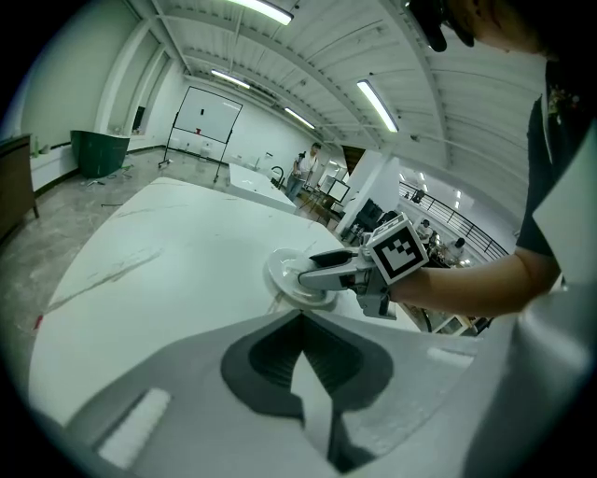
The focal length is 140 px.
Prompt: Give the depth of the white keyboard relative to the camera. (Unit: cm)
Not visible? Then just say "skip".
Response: skip

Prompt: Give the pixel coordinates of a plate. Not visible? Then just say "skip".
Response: (283, 277)

